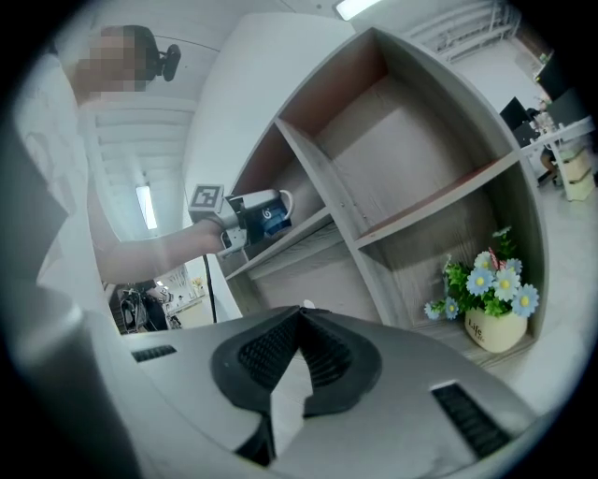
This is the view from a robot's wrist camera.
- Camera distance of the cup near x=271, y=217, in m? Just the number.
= 0.286
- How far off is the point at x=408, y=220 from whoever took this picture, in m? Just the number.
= 0.142
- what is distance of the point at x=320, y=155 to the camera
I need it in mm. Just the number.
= 277
